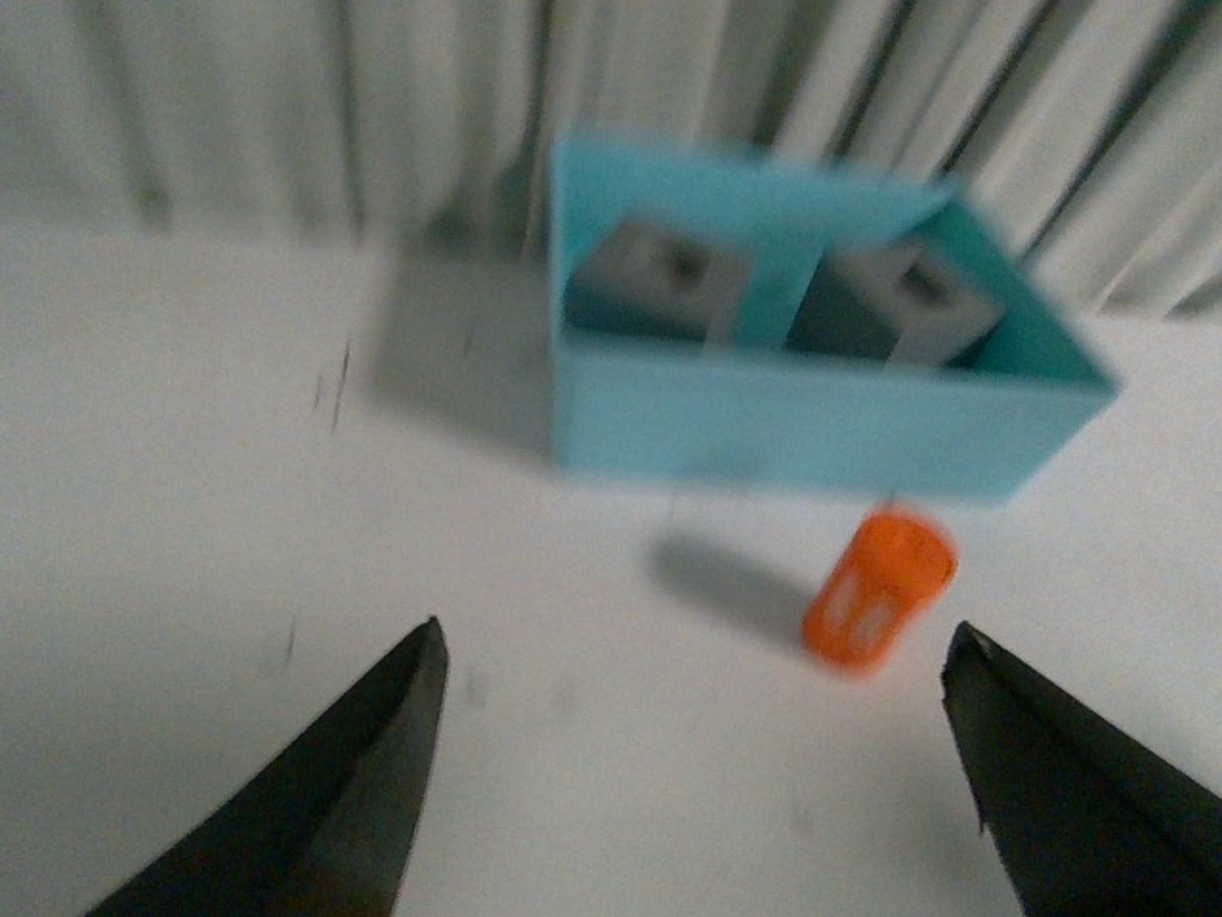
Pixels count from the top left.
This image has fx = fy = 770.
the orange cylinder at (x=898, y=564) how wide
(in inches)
Just about 1.5 inches.

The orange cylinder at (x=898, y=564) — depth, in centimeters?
The orange cylinder at (x=898, y=564) sits about 31.9 centimeters away.

